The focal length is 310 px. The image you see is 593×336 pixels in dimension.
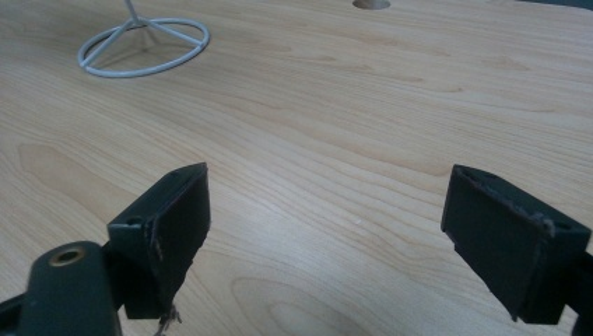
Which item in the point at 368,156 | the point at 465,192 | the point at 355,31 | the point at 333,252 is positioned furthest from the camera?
the point at 355,31

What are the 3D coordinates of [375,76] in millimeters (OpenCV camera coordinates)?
(71, -82, 272)

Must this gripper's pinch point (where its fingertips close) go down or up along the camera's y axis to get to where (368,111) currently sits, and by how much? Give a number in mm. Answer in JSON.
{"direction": "up", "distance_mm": 50}

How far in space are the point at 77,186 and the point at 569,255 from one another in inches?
9.24

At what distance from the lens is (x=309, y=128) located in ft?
0.735

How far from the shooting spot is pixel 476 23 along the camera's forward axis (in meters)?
0.345

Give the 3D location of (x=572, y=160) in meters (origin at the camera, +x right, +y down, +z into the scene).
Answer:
(0.176, -0.005, 0.192)

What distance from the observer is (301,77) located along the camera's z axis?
27.5cm

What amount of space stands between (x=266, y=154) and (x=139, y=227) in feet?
0.484

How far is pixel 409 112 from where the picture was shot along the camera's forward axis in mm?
233

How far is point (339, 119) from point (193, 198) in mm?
165

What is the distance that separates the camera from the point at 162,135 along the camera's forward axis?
8.87 inches

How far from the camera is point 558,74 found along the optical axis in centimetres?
26.3

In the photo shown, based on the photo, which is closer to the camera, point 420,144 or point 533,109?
point 420,144

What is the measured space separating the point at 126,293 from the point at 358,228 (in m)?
0.120

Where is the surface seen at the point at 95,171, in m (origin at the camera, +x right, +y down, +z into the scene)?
(-0.134, 0.003, 0.202)

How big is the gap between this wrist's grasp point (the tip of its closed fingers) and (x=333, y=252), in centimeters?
5.7

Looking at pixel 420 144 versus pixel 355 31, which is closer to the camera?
pixel 420 144

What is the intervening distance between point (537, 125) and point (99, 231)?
0.295 meters

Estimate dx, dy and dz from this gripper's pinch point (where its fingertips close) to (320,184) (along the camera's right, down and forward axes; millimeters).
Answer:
(6, 4, 74)

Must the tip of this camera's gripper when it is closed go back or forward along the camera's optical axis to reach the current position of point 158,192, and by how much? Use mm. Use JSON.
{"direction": "back", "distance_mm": 37}

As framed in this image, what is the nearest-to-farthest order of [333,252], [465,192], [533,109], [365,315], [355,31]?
1. [465,192]
2. [365,315]
3. [333,252]
4. [533,109]
5. [355,31]

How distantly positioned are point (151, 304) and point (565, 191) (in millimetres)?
218

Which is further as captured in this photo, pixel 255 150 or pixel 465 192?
pixel 255 150

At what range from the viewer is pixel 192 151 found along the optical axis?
0.692 ft

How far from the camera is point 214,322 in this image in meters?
0.133

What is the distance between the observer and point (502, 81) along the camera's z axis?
0.259 m
